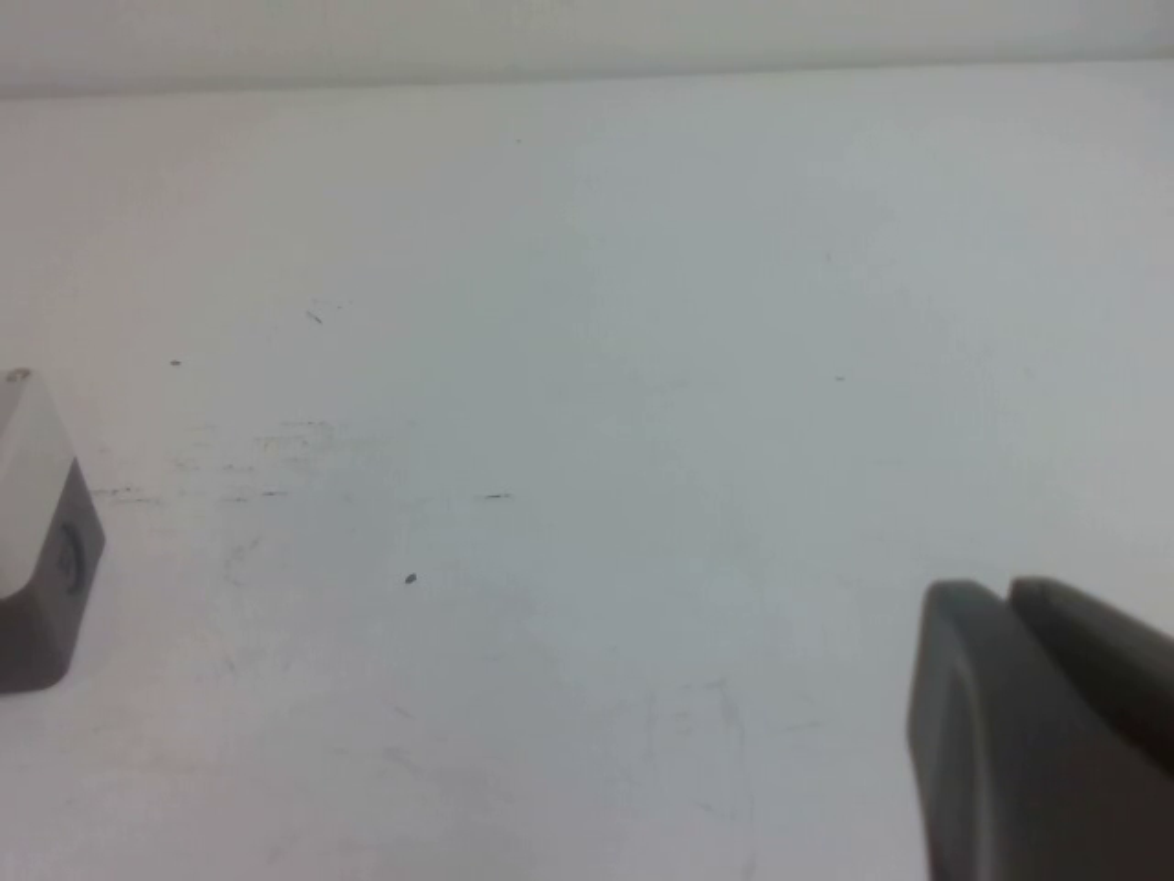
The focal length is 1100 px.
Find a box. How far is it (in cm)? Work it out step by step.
Position in the image: (37, 553)
Edges: (52, 402), (52, 683)
Size in pixels = 683 − 402 = 281 px
Actual size ≈ 8.2 cm
Depth = focal length × actual size / size in pixels = 1100 × 8.2 / 281 = 32.1 cm
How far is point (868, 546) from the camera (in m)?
0.35
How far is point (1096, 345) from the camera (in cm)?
43.7
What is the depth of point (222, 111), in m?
0.70
